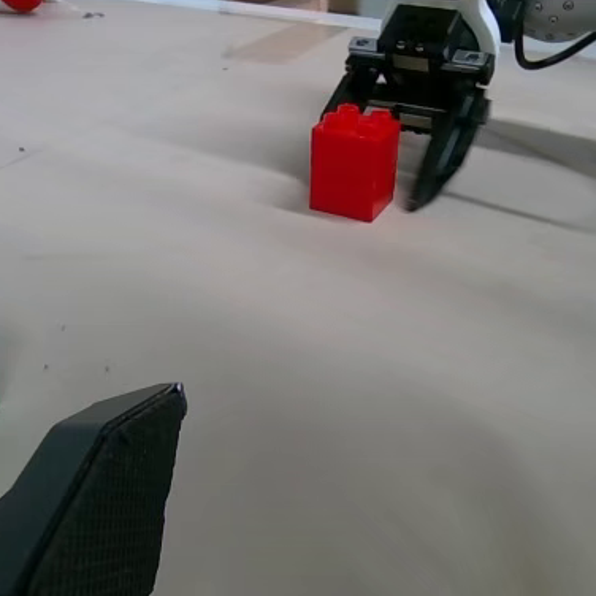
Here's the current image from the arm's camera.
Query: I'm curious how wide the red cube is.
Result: 3.9 centimetres
